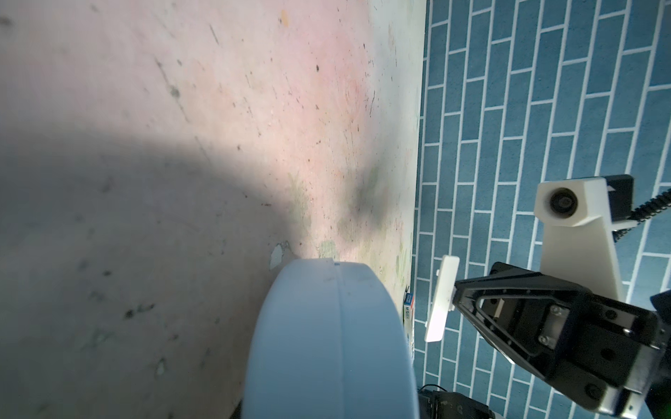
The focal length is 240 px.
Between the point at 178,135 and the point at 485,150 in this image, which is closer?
the point at 178,135

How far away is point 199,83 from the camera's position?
0.257ft

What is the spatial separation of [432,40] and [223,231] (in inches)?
27.45

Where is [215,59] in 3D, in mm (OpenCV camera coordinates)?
(-42, -49, 84)

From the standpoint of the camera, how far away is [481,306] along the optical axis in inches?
7.24

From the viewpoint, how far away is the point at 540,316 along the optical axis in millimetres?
167

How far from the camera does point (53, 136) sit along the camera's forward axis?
0.049 metres

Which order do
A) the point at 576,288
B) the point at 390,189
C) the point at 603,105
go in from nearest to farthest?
the point at 576,288 < the point at 390,189 < the point at 603,105

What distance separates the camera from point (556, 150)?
52.3cm

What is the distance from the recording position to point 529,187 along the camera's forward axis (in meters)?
0.550

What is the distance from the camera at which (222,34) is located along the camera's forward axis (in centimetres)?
8.6

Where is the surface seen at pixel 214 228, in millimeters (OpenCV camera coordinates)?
(-45, 7, 85)

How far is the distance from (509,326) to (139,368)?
0.221 m

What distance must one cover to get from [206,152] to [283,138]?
0.044 meters

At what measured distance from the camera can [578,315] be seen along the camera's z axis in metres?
0.159

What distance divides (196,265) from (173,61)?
60 millimetres

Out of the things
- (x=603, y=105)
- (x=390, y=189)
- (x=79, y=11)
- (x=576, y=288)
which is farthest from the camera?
(x=603, y=105)

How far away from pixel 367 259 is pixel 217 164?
20.5 centimetres

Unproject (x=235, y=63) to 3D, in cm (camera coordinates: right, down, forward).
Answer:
(-3.8, -5.2, 9.1)

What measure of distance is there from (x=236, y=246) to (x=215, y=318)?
26 mm

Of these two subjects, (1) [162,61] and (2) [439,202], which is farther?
(2) [439,202]

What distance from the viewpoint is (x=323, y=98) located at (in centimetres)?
15.4

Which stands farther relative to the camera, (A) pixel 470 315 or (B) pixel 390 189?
(B) pixel 390 189
